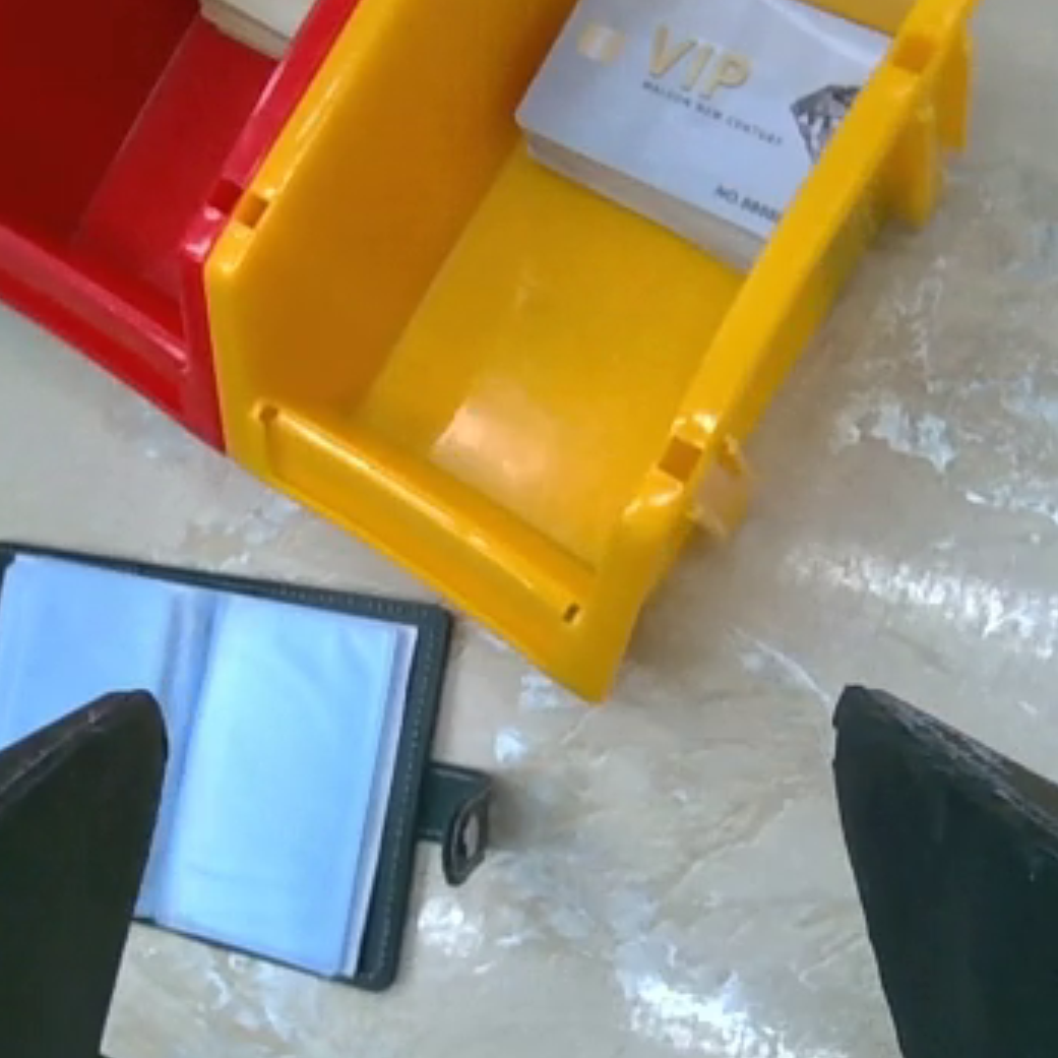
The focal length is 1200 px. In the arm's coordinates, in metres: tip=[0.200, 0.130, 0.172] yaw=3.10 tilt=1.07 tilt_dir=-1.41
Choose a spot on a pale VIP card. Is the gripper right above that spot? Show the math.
Pale VIP card: at (693, 89)
Where the gripper would land: (714, 741)
Offset right in the image ~ 0.005 m
Offset up in the image ~ 0.154 m
Image right, in the arm's axes = (cos(yaw), sin(yaw)) = (cos(3.10), sin(3.10)) = (-0.999, 0.042)
Image up, in the arm's axes = (-sin(yaw), cos(yaw)) = (-0.042, -0.999)
Move = offset right * image right + offset up * image up = 0.005 * (-0.999, 0.042) + 0.154 * (-0.042, -0.999) = (-0.011, -0.154) m
Target = tip + move = (0.200, 0.130) + (-0.011, -0.154) = (0.189, -0.024) m
Distance to move = sqrt((-0.011)**2 + (-0.154)**2) = 0.154 m
Lined up (within 0.02 m)? 0.154 >= 0.02, so no
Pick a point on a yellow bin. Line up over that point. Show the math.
Yellow bin: at (489, 370)
Where the gripper would land: (714, 741)
Offset right in the image ~ -0.057 m
Offset up in the image ~ 0.099 m
Image right, in the arm's axes = (cos(yaw), sin(yaw)) = (cos(3.10), sin(3.10)) = (-0.999, 0.042)
Image up, in the arm's axes = (-sin(yaw), cos(yaw)) = (-0.042, -0.999)
Move = offset right * image right + offset up * image up = -0.057 * (-0.999, 0.042) + 0.099 * (-0.042, -0.999) = (0.053, -0.101) m
Target = tip + move = (0.200, 0.130) + (0.053, -0.101) = (0.253, 0.029) m
Distance to move = sqrt(0.053**2 + (-0.101)**2) = 0.114 m
Already lined up (within 0.02 m)? 0.114 >= 0.02, so no
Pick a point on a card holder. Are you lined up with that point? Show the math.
Card holder: at (108, 638)
Where the gripper would land: (714, 741)
Offset right in the image ~ -0.174 m
Offset up in the image ~ 0.030 m
Image right, in the arm's axes = (cos(yaw), sin(yaw)) = (cos(3.10), sin(3.10)) = (-0.999, 0.042)
Image up, in the arm's axes = (-sin(yaw), cos(yaw)) = (-0.042, -0.999)
Move = offset right * image right + offset up * image up = -0.174 * (-0.999, 0.042) + 0.030 * (-0.042, -0.999) = (0.173, -0.037) m
Target = tip + move = (0.200, 0.130) + (0.173, -0.037) = (0.373, 0.093) m
Distance to move = sqrt(0.173**2 + (-0.037)**2) = 0.177 m
Lined up (within 0.02 m)? 0.177 >= 0.02, so no
